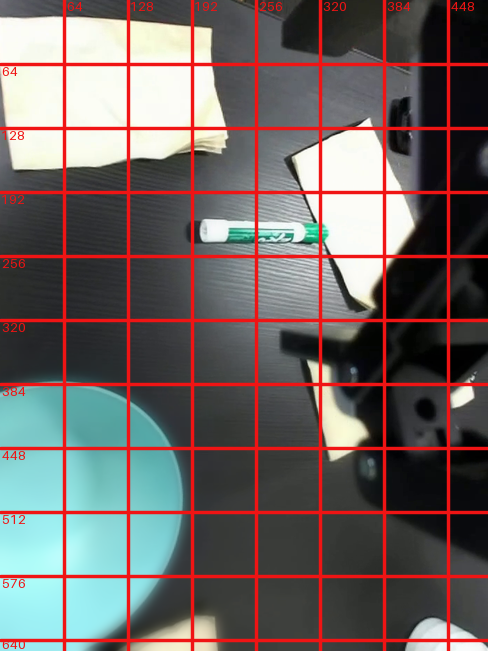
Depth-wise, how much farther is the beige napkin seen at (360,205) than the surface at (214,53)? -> 6.9 centimeters
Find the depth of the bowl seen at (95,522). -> 39.0 centimeters
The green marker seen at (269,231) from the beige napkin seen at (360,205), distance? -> 10.6 centimeters
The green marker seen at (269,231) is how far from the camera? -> 43.3 centimeters
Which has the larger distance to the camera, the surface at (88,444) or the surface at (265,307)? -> the surface at (265,307)
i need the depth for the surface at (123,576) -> 35.3 centimeters
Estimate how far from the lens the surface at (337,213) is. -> 47.0 centimeters
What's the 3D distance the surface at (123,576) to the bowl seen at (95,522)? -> 5.2 centimeters
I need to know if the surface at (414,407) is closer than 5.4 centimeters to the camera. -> no
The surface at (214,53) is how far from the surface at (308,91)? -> 9.3 centimeters
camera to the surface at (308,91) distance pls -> 45.1 centimeters
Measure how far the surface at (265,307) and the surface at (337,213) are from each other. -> 11.4 centimeters
